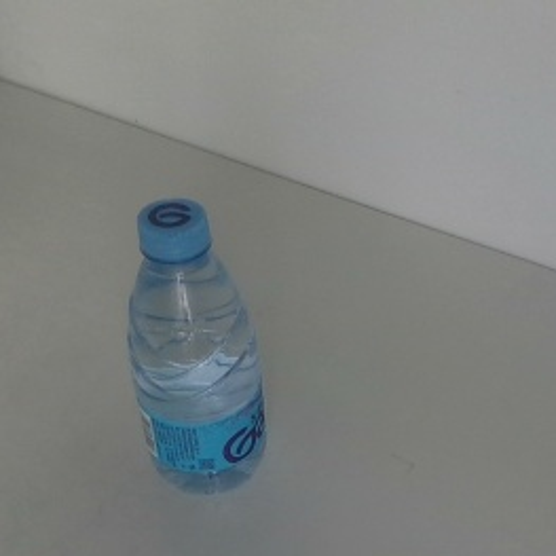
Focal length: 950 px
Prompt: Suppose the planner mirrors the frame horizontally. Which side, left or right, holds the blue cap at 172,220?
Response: Right.

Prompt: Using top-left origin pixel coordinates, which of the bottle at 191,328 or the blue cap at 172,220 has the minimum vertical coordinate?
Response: The blue cap.

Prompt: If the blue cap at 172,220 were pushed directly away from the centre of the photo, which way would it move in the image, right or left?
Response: Left.

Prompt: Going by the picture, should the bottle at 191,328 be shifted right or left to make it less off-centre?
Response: Right.

